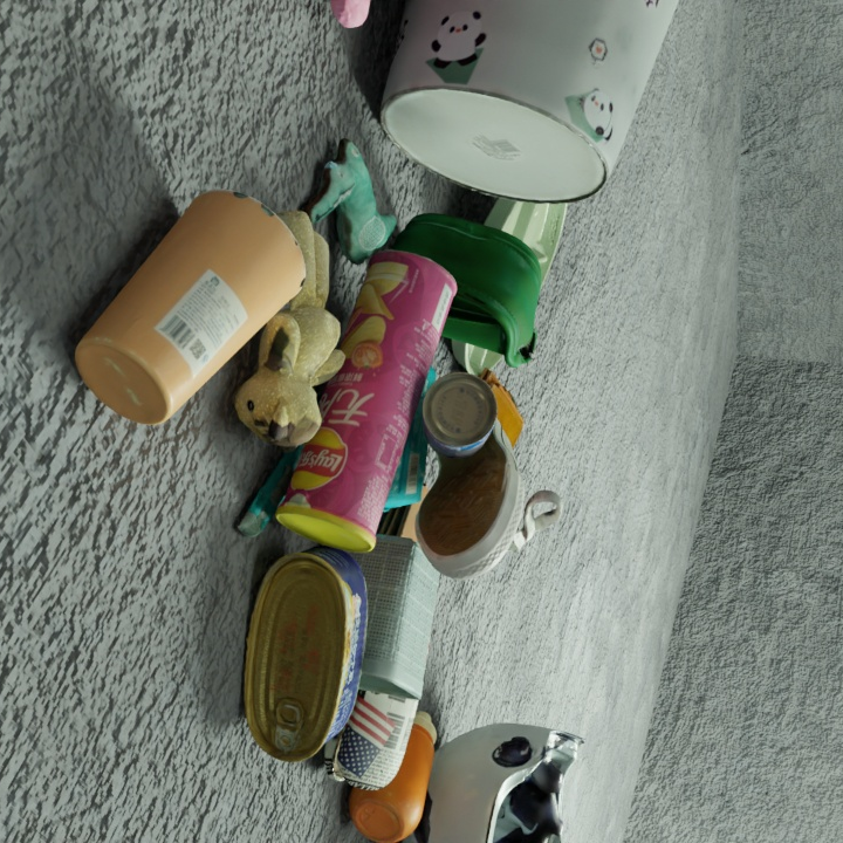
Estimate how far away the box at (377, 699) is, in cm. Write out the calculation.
Edges: (428, 628), (361, 788)
Real span ≈ 14.5 cm
Apparent span = √((428 - 361)² + (788 - 628)²) = 173 px
Focal length ≈ 1070 px
Depth = focal length × real span / apparent span = 1070 × 14.5 / 173 = 89.7 cm
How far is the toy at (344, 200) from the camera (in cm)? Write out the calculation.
Edges: (323, 166), (391, 236)
Real span ≈ 7.1 cm
Apparent span = √((391 - 323)² + (236 - 166)²) = 98 px
Depth = focal length × real span / apparent span = 1070 × 7.1 / 98 = 77.5 cm
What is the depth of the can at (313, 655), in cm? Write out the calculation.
Edges: (317, 546), (290, 761)
Real span ≈ 15.4 cm
Apparent span = √((317 - 290)² + (761 - 546)²) = 217 px
Depth = focal length × real span / apparent span = 1070 × 15.4 / 217 = 75.9 cm
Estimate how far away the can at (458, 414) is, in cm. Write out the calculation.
Edges: (458, 372), (458, 457)
Real span ≈ 6.5 cm
Apparent span = 457 - 372 = 85 px
Depth = focal length × real span / apparent span = 1070 × 6.5 / 85 = 81.8 cm
